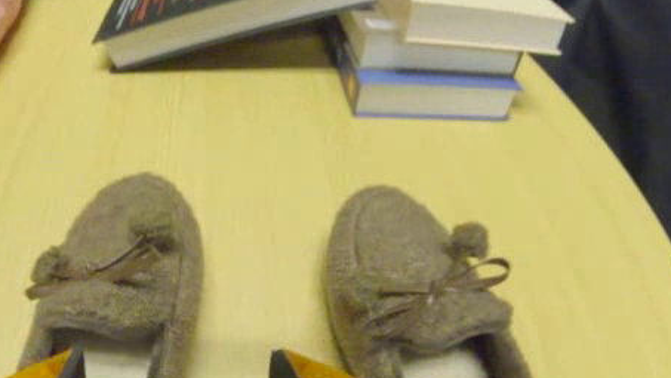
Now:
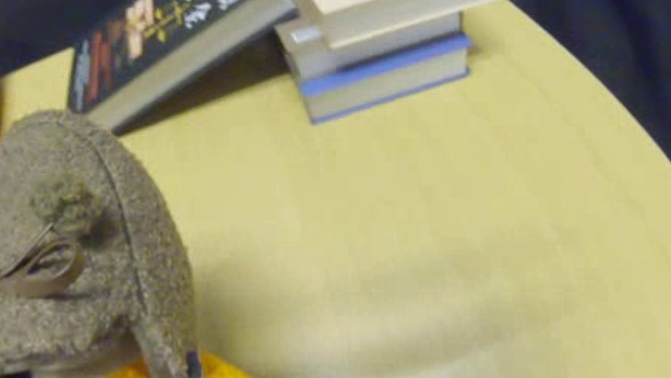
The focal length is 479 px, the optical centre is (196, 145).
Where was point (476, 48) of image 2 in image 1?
[518, 100]
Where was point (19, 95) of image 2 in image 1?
[45, 12]
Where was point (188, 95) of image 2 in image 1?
[234, 52]
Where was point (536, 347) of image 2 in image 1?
[545, 370]
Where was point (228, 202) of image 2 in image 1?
[246, 158]
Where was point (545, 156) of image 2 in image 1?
[562, 200]
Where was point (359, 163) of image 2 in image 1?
[389, 158]
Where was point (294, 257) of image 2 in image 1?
[309, 225]
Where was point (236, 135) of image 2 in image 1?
[267, 103]
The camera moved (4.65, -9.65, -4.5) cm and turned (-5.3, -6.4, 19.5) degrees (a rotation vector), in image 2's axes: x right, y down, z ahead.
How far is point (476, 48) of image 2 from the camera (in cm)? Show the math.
In image 1: (518, 100)
Lens distortion: too large to triangulate
Depth ≈ 43.0 cm
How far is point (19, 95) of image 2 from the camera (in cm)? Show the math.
In image 1: (45, 12)
Lens distortion: too large to triangulate
Depth ≈ 62.0 cm
